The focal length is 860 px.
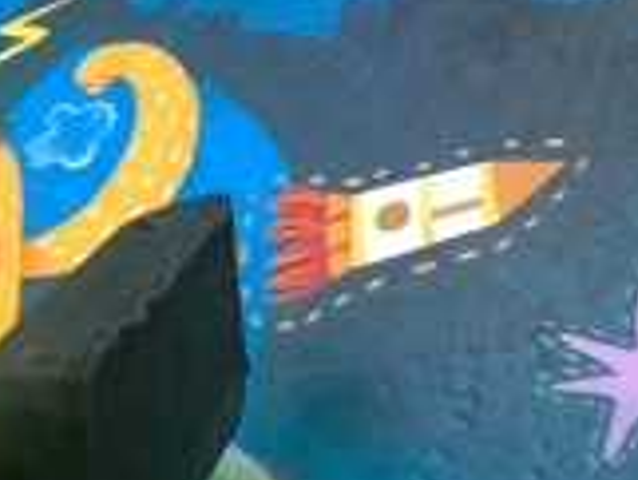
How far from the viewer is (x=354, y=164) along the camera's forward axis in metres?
0.128

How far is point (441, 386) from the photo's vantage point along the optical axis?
0.108m

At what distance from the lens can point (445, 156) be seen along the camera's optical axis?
0.401 ft

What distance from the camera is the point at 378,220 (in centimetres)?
12.2

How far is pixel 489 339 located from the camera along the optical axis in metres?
0.108

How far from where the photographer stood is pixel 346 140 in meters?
0.130

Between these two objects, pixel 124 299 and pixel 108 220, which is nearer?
pixel 124 299

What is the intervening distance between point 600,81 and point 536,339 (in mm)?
39

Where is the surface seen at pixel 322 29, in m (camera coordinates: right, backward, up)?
(0.001, -0.142, 0.034)

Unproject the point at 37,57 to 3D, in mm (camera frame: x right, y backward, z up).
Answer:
(-49, -164, 33)

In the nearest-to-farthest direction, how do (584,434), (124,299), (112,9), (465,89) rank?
(124,299) → (584,434) → (465,89) → (112,9)

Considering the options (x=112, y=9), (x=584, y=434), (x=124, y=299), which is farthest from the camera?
(x=112, y=9)

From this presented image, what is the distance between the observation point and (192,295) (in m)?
0.085

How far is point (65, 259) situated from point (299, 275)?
37mm

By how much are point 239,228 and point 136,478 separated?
0.059 meters

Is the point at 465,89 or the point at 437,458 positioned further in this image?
the point at 465,89

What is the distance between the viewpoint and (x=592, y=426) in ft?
0.323

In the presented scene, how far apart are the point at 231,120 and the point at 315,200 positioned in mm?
23

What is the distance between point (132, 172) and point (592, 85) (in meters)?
0.073

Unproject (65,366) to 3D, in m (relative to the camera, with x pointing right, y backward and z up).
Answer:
(-0.018, -0.068, -0.009)

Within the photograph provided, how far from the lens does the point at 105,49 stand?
15.8cm

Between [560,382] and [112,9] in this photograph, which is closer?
[560,382]

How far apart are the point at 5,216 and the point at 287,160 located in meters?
0.048
